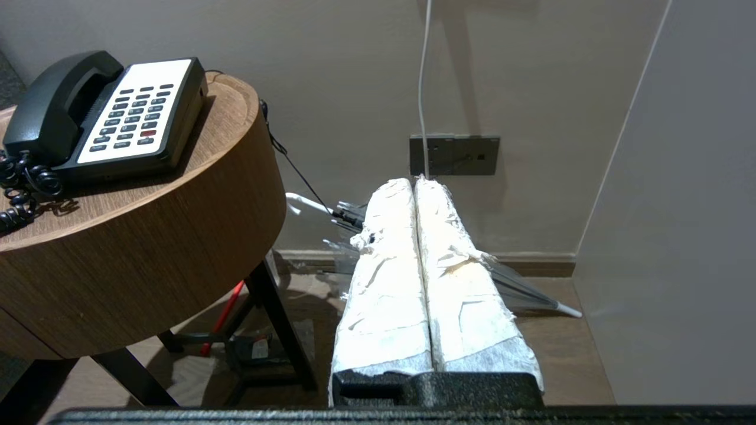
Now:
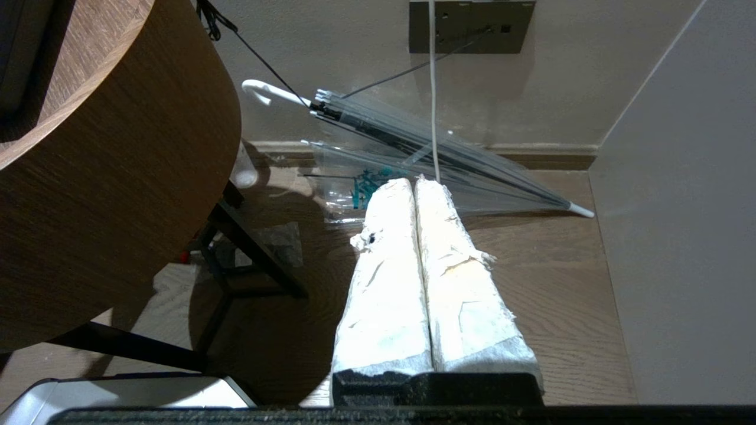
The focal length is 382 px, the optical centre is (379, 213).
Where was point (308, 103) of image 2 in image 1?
[331, 211]
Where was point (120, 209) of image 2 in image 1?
[210, 238]
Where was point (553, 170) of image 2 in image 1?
[541, 277]
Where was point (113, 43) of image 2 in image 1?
[228, 139]
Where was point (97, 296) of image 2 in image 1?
[175, 308]
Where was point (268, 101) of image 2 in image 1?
[298, 212]
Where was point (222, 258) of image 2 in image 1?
[241, 351]
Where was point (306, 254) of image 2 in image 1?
[318, 348]
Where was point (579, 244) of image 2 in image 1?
[571, 341]
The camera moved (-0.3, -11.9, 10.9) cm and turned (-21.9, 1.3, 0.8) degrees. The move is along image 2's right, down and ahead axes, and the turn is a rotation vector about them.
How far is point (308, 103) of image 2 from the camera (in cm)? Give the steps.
Match in image 1: (331, 211)
Lens distortion: small
Without the rotation = (331, 211) rotated by (21.9, -1.3, -0.8) degrees = (317, 58)
Parallax in y = 58 - 103 = -45 px
Pixels from centre = 58 - 213 = -155 px
Depth = (focal length × move down - pixels from centre × move ahead) / parallax = (382 × (-11.9) - (-155) × 10.9) / (-45) = (-4545.8 - (-1689.5)) / (-45) = -2856.3 / (-45) = 63.5 cm
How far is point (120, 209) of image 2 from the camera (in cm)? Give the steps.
Match in image 1: (210, 238)
Lens distortion: small
Without the rotation = (210, 238) rotated by (21.9, -1.3, -0.8) degrees = (190, 90)
Parallax in y = 90 - 209 = -119 px
Pixels from centre = 90 - 213 = -123 px
Depth = (focal length × move down - pixels from centre × move ahead) / parallax = (382 × (-11.9) - (-123) × 10.9) / (-119) = (-4545.8 - (-1340.7)) / (-119) = -3205.1 / (-119) = 26.9 cm
